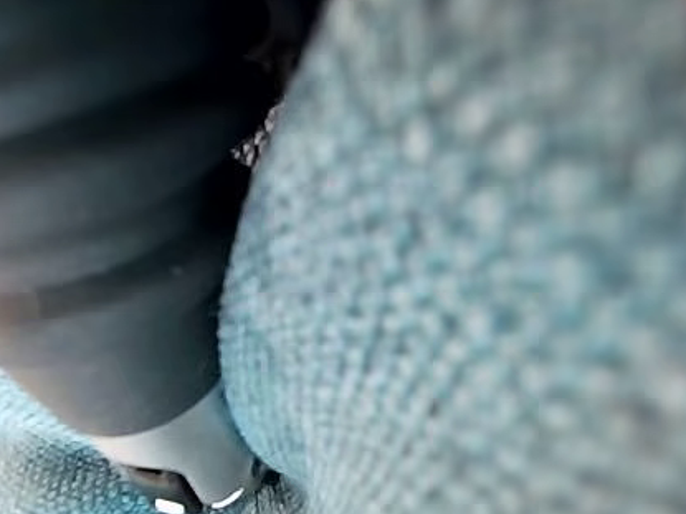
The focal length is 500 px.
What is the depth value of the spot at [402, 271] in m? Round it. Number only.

0.04

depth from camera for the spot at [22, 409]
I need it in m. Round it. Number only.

0.09

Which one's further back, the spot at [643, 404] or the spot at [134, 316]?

spot at [134, 316]

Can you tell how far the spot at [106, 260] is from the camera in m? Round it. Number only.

0.05

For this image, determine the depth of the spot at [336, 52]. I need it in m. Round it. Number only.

0.04

